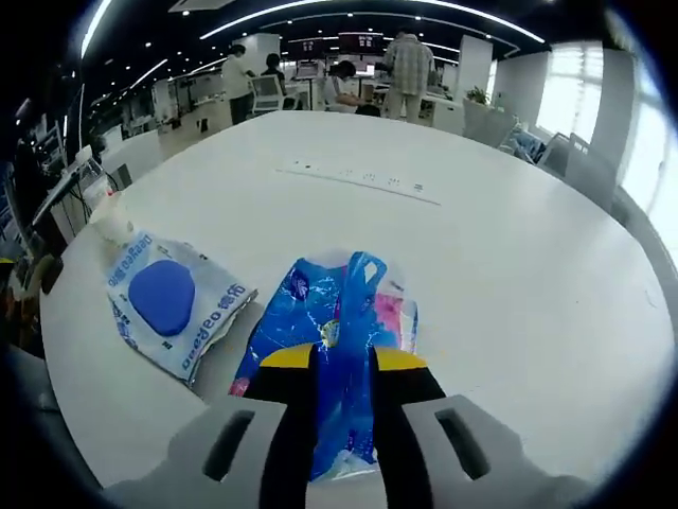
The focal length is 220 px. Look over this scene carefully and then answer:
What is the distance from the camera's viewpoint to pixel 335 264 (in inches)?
8.76

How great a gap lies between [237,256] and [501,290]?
0.29 meters

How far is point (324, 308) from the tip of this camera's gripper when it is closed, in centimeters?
3.1

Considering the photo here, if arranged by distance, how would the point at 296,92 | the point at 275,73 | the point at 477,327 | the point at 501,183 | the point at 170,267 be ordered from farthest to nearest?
the point at 296,92
the point at 275,73
the point at 501,183
the point at 170,267
the point at 477,327

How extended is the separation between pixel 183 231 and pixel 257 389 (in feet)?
0.92

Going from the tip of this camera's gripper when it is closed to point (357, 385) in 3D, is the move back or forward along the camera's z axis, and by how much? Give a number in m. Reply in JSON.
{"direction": "back", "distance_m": 0.027}

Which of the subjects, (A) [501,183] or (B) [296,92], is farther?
(B) [296,92]

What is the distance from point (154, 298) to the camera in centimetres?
16.4

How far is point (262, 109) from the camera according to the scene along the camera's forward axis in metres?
2.44

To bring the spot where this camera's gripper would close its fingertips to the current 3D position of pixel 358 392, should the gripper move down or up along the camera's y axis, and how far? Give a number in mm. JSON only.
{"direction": "down", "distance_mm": 18}

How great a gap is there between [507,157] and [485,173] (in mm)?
358

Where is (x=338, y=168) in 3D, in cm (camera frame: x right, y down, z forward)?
(-0.8, -15.1, 38.7)

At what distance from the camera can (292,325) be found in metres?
0.13

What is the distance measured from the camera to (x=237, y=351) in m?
0.15

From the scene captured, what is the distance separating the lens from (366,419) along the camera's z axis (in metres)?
0.09

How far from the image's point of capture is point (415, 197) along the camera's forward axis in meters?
0.32

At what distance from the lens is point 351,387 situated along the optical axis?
0.10m

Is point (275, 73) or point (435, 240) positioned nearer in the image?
point (435, 240)

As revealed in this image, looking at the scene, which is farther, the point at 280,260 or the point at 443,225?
the point at 443,225

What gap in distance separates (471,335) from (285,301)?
16.0 cm

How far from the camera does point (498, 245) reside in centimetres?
25.3

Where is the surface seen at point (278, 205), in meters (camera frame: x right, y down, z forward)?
(-0.089, -0.064, 0.297)

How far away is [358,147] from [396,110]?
2.33 m

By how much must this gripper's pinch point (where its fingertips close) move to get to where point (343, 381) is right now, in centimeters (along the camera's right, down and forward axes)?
(-1.1, 1.2, -2.5)

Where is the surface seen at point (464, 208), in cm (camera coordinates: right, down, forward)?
(19.1, -6.8, 31.1)

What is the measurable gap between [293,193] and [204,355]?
0.813ft

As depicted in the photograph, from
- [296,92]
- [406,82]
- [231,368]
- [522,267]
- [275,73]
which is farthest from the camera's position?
[296,92]
